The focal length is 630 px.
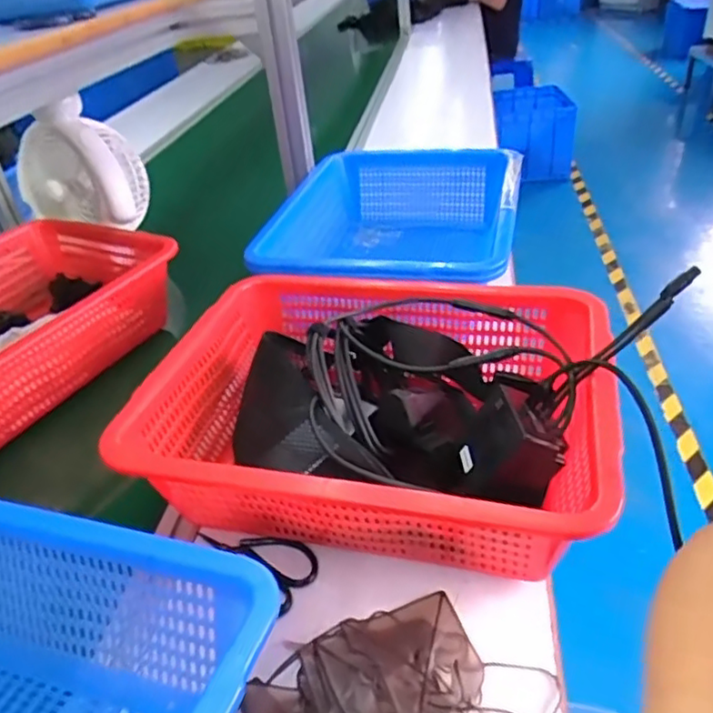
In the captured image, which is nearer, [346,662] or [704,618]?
[704,618]

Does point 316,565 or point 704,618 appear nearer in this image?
point 704,618

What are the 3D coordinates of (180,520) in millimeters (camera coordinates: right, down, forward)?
(-157, 147, 559)

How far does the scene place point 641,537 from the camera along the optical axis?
52.5 centimetres

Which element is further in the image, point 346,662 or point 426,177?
point 426,177

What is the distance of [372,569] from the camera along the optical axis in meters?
0.518

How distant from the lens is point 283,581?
1.651 feet

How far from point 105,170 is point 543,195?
181.4cm

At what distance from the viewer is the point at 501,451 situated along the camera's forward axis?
527mm

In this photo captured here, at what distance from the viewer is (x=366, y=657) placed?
1.418 feet

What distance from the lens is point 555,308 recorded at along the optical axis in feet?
1.984

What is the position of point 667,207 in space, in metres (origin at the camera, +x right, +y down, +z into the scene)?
(1.210, -0.578, 2.430)

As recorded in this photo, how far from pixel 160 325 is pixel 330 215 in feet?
1.015

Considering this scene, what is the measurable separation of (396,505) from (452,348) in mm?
233

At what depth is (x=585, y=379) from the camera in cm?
52.1

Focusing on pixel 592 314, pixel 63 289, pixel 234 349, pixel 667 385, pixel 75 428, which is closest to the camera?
pixel 592 314

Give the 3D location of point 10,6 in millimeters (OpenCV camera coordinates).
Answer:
(-395, -399, 713)

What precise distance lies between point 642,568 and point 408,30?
2.333 meters

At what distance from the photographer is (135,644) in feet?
1.443

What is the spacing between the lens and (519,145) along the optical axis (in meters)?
2.551

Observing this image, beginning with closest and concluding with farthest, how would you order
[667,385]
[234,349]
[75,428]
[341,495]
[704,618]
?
1. [704,618]
2. [341,495]
3. [234,349]
4. [75,428]
5. [667,385]

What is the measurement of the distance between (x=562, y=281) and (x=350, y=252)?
1.371 m

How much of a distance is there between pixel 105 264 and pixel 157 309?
13.7cm
